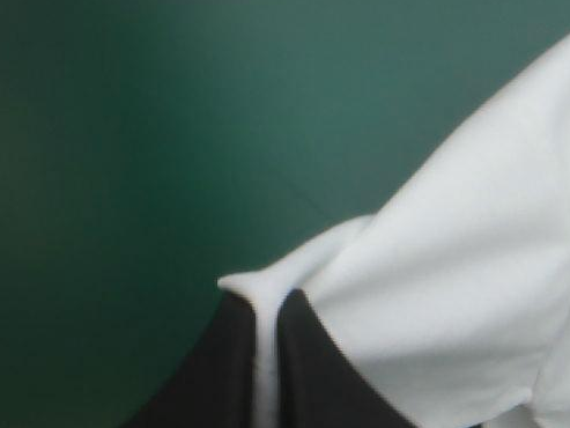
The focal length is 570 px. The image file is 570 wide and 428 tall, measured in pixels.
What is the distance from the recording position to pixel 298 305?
0.353 feet

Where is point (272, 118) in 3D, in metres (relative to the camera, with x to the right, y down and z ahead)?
(-0.008, -0.058, 0.341)

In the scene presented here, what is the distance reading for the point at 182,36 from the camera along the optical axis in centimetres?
35.2

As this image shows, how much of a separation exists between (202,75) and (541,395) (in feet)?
0.804

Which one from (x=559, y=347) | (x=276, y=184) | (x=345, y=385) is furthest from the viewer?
(x=276, y=184)

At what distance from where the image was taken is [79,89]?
0.352 metres

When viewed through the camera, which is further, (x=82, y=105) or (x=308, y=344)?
(x=82, y=105)

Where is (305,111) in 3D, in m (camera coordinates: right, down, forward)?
(0.012, -0.062, 0.340)

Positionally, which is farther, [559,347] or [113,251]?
[113,251]

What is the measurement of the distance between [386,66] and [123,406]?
24.7 cm

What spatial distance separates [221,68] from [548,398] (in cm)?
24.3

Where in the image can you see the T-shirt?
(476, 278)

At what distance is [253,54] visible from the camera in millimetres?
347

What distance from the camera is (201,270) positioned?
330 mm

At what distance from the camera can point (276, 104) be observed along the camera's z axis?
1.123ft

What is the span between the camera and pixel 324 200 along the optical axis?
33.2 centimetres

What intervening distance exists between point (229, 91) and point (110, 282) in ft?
0.439

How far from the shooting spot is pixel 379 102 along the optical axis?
1.109 feet
